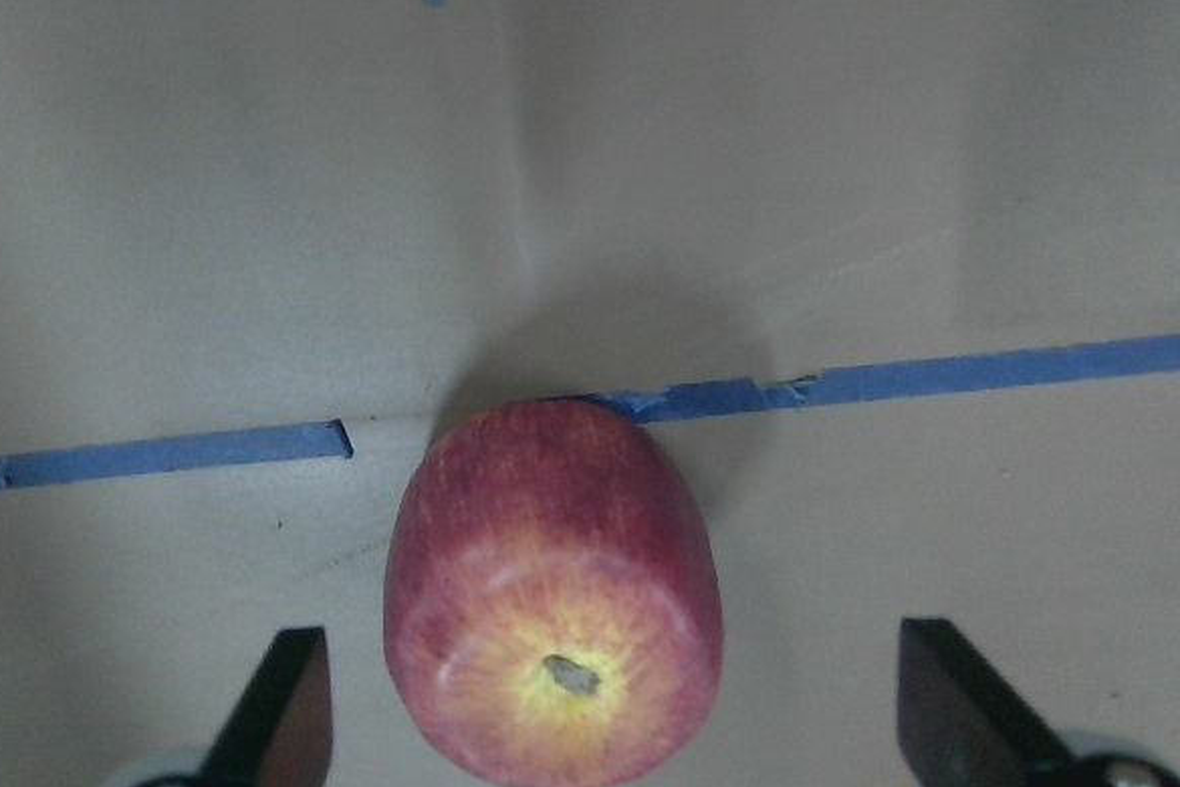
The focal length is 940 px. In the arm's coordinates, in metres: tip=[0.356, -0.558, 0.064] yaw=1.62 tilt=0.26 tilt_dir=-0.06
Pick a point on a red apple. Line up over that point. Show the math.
Red apple: at (555, 614)
Spot straight below the gripper: (605, 595)
Error right in the image ≈ -0.009 m
Error up in the image ≈ -0.004 m
Image right, in the arm's axes = (cos(yaw), sin(yaw)) = (cos(1.62), sin(1.62)) = (-0.049, 0.999)
Image up, in the arm's axes = (-sin(yaw), cos(yaw)) = (-0.999, -0.049)
Move = error right × image right + error up × image up = -0.009 × (-0.049, 0.999) + (-0.004) × (-0.999, -0.049) = (0.004, -0.009) m
Target = tip + move = (0.356, -0.558) + (0.004, -0.009) = (0.360, -0.567) m
Distance to move = √(0.004² + (-0.009)²) = 0.010 m
Lined up before the move (within 0.02 m)? 0.010 < 0.02, so yes
